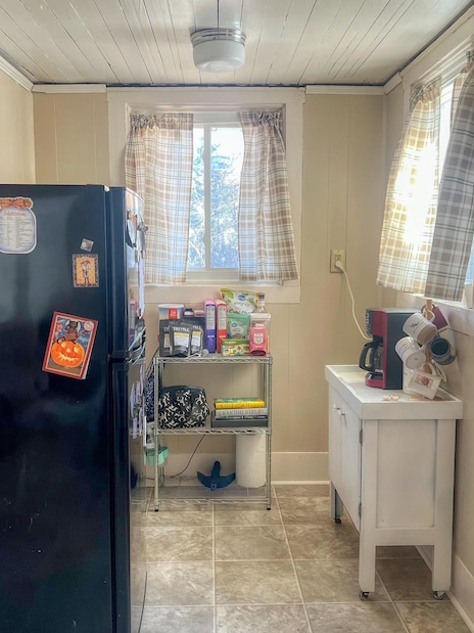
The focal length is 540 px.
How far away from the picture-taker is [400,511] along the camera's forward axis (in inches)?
86.4

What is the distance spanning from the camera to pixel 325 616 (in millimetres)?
2101

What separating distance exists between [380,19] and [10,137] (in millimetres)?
1822

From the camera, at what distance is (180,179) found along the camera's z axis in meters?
3.11

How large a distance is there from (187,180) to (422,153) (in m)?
1.29

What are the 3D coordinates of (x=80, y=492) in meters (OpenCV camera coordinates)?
(-0.50, 0.57, 1.76)

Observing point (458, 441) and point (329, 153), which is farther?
point (329, 153)

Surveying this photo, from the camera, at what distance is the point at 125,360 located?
5.63ft

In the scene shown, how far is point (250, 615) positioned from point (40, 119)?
8.91ft

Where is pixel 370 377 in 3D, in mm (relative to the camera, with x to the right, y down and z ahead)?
(586, 269, 2398)

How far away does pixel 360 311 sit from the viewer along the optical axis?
10.6 feet

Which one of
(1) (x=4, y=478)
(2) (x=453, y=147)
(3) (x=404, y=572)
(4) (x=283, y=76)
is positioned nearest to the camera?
(1) (x=4, y=478)

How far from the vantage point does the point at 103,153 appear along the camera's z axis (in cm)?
310

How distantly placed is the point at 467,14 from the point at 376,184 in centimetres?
115

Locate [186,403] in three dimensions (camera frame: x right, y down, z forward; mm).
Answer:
(-274, 470, 2956)

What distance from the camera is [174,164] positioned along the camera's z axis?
311 cm

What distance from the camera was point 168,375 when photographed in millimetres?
3218

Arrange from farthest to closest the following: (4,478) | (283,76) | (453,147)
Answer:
(283,76), (453,147), (4,478)

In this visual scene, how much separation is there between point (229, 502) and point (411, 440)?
1.29 metres

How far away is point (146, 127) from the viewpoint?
3080 millimetres

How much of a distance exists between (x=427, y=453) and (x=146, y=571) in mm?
1283

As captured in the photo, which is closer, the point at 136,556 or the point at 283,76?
the point at 136,556

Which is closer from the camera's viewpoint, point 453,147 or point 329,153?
point 453,147
